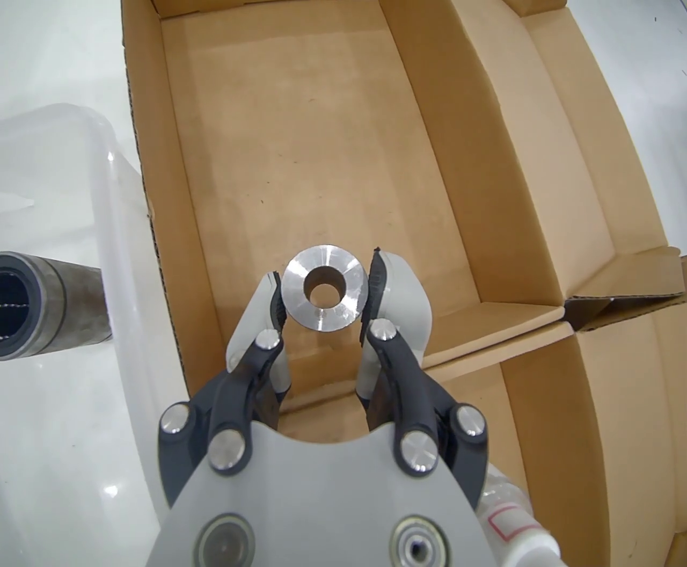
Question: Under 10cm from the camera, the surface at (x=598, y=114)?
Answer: no

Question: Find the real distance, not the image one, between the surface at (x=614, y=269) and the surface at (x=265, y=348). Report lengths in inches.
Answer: around 10.7in

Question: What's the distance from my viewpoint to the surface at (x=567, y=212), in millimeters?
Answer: around 168mm

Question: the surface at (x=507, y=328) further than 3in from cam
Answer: yes

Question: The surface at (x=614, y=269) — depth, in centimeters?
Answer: around 19.2cm

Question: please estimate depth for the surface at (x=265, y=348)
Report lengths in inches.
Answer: around 3.3in

